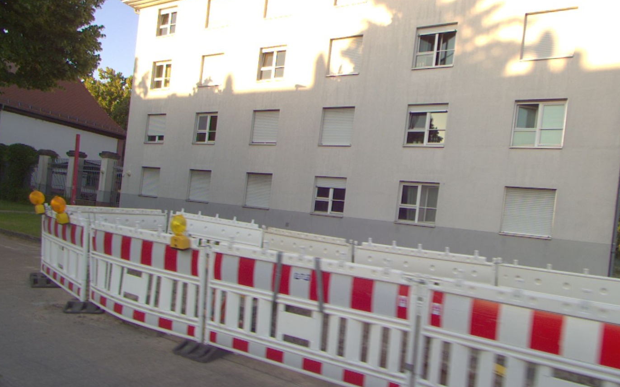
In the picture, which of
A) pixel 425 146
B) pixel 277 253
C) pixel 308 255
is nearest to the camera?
pixel 308 255

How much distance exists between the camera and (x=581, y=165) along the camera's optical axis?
41.7 ft

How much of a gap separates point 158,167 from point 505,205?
57.1ft

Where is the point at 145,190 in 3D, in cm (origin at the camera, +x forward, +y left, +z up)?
(2467, 861, 8)

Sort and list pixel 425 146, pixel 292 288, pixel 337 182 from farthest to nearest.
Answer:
1. pixel 337 182
2. pixel 425 146
3. pixel 292 288

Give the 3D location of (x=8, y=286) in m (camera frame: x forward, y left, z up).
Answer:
(6.68, 4.25, -1.29)

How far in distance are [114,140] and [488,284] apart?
43659 mm

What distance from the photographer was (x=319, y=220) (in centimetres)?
1790

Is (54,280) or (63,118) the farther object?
(63,118)

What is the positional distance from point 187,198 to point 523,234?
51.4 feet

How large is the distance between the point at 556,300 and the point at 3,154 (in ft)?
127

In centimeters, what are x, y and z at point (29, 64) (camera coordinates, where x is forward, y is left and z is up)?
(1146, 653, 285)

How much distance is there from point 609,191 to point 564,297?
9.02 metres

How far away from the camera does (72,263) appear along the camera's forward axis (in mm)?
6055

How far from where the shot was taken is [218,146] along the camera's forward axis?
21.7 meters

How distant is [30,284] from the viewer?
6.96 m

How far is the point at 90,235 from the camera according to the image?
18.5 feet

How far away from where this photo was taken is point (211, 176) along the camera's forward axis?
21.7 metres

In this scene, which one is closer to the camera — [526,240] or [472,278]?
[472,278]

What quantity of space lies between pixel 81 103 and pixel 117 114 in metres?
11.5

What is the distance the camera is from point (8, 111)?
37.0 meters

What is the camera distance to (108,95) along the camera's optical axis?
59692 mm

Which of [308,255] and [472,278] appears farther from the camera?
[308,255]
